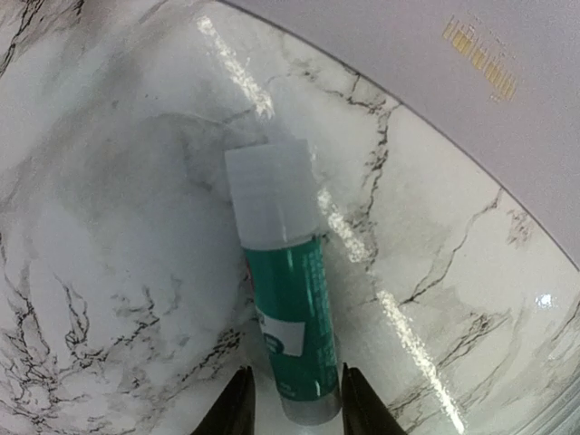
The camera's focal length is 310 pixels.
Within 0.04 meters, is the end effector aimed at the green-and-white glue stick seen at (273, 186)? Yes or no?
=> No
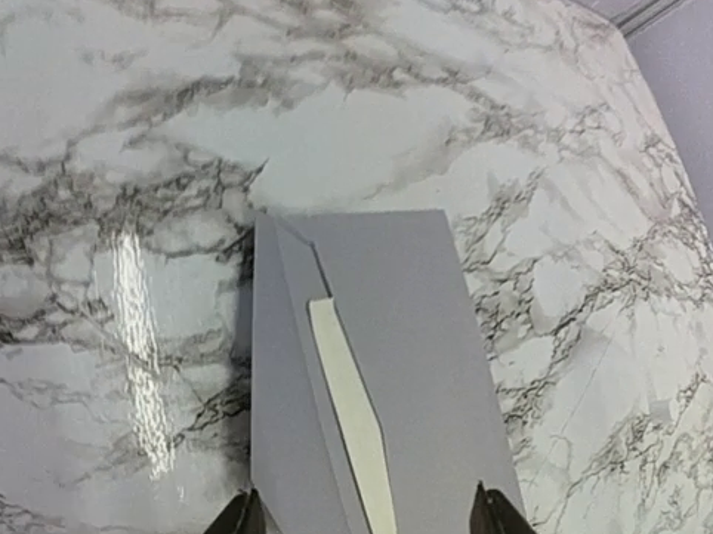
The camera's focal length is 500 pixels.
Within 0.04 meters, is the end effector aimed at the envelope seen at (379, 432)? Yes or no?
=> No
